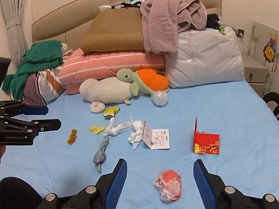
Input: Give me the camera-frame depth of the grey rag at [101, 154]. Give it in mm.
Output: around 444 millimeters
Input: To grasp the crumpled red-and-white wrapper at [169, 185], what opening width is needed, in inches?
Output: around 2.6 inches
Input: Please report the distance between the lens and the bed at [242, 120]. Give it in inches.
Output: around 21.7 inches
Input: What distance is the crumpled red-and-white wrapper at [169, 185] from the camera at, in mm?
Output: around 343 millimeters
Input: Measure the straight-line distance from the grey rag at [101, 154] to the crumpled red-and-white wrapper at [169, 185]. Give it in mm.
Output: around 246 millimeters
